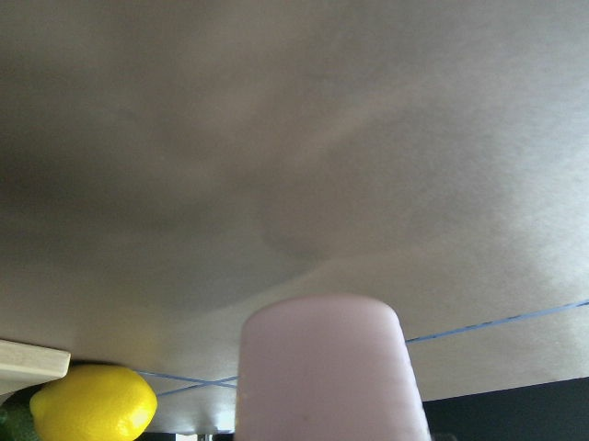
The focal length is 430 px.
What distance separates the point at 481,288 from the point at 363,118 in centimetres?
16.8

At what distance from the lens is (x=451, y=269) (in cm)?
21.4

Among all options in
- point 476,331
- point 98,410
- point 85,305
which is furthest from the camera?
point 476,331

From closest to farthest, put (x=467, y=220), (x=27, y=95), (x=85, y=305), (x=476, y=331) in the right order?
(x=27, y=95)
(x=467, y=220)
(x=85, y=305)
(x=476, y=331)

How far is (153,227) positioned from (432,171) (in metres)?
0.101

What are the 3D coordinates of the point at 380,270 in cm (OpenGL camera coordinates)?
(4.2, -2.5, -20.9)

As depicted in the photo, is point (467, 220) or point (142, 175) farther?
point (467, 220)

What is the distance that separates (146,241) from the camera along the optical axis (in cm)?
16.7

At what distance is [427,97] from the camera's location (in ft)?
0.364

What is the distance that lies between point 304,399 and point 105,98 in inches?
3.63

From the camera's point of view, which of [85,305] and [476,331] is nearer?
[85,305]

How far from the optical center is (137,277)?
0.640 ft

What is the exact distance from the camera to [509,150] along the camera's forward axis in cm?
13.2

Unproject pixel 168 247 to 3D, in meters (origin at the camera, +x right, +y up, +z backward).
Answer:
(-0.052, -0.012, -0.173)

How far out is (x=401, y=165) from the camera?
0.446ft

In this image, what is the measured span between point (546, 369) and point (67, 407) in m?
0.506

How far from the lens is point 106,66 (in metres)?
0.096

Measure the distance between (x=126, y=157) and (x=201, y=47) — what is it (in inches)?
1.80

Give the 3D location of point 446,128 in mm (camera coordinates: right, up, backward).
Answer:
(43, 26, -121)

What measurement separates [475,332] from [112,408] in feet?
0.895

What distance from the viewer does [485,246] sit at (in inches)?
7.62

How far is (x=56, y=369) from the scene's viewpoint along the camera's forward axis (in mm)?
280

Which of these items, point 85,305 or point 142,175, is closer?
point 142,175
